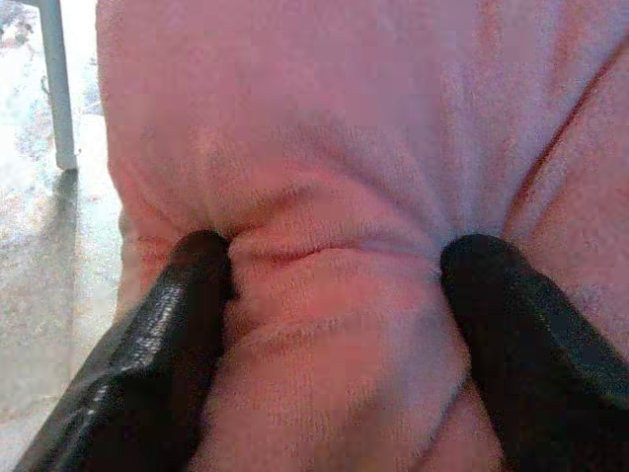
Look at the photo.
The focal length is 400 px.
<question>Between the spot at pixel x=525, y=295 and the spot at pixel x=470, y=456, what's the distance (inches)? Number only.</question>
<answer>1.2</answer>
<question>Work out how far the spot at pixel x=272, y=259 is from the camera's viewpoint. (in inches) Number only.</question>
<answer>3.2</answer>
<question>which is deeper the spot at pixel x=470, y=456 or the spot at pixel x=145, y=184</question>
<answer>spot at pixel x=145, y=184</answer>
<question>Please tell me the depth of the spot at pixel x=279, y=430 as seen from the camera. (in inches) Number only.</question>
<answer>2.4</answer>
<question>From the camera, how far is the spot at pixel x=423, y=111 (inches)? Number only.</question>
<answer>3.1</answer>
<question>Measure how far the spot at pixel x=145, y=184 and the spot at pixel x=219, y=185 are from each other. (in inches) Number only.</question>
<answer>1.1</answer>
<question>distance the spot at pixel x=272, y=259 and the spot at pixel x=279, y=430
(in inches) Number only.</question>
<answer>1.2</answer>
